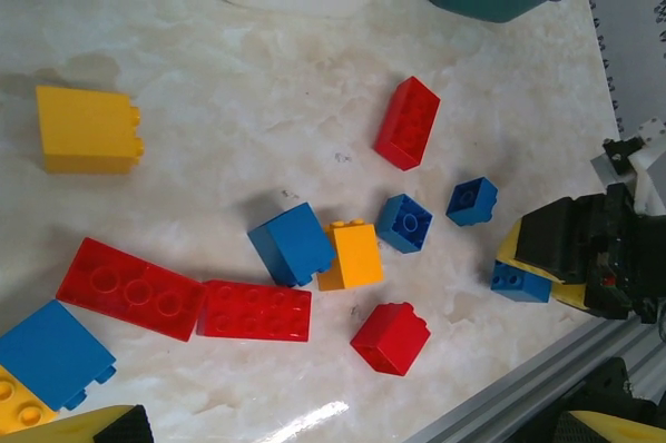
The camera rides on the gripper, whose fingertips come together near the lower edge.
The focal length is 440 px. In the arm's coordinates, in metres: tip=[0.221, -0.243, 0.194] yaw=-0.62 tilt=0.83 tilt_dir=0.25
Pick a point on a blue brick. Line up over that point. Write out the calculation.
Blue brick: at (50, 353)
Where the gripper would land: (163, 370)
Gap right in the image ≈ -0.053 m
Gap up in the image ≈ 0.011 m
Image right, in the arm's axes = (cos(yaw), sin(yaw)) = (cos(-0.62), sin(-0.62)) = (0.814, -0.581)
Image up, in the arm's axes = (-sin(yaw), cos(yaw)) = (0.581, 0.814)
Move = gap right × image right + gap up × image up = -0.053 × (0.814, -0.581) + 0.011 × (0.581, 0.814) = (-0.037, 0.040) m
New position = tip + move = (0.221, -0.243) + (-0.037, 0.040) = (0.184, -0.203) m
Distance to move = √((-0.037)² + 0.040²) = 0.054 m
Already lined up (within 0.02 m)? 0.054 ≥ 0.02, so no
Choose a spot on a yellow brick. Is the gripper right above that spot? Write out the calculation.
Yellow brick: at (87, 127)
Where the gripper would land: (163, 370)
Gap right in the image ≈ -0.048 m
Gap up in the image ≈ 0.116 m
Image right, in the arm's axes = (cos(yaw), sin(yaw)) = (cos(-0.62), sin(-0.62)) = (0.814, -0.581)
Image up, in the arm's axes = (-sin(yaw), cos(yaw)) = (0.581, 0.814)
Move = gap right × image right + gap up × image up = -0.048 × (0.814, -0.581) + 0.116 × (0.581, 0.814) = (0.028, 0.122) m
New position = tip + move = (0.221, -0.243) + (0.028, 0.122) = (0.249, -0.121) m
Distance to move = √(0.028² + 0.122²) = 0.125 m
Lined up (within 0.02 m)? 0.125 ≥ 0.02, so no
